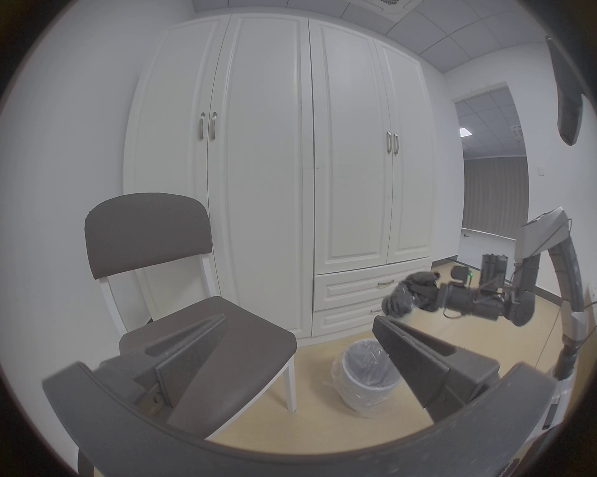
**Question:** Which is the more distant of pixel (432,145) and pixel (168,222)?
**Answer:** pixel (432,145)

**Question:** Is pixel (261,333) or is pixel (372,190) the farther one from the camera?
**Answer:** pixel (372,190)

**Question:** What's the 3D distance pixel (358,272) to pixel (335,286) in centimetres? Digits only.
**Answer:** 12.6

